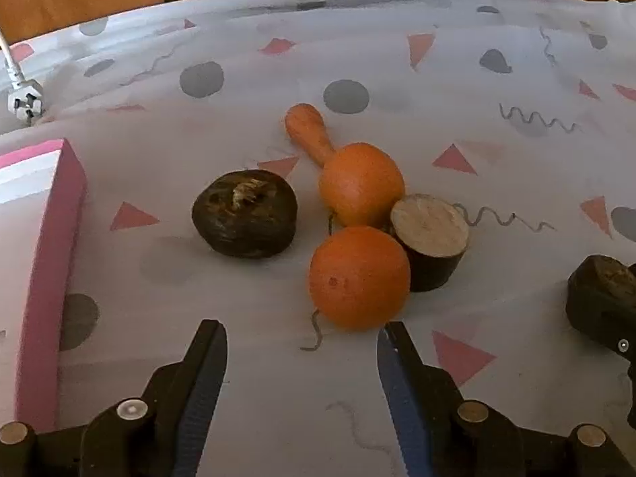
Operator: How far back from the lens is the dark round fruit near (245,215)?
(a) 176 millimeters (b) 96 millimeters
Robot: (a) 176 millimeters
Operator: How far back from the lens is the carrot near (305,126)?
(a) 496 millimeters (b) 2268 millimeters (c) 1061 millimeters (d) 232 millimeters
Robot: (d) 232 millimeters
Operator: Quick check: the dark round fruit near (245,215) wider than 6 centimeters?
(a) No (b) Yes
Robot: (a) No
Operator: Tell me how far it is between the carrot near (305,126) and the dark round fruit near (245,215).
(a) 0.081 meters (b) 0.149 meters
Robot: (a) 0.081 meters
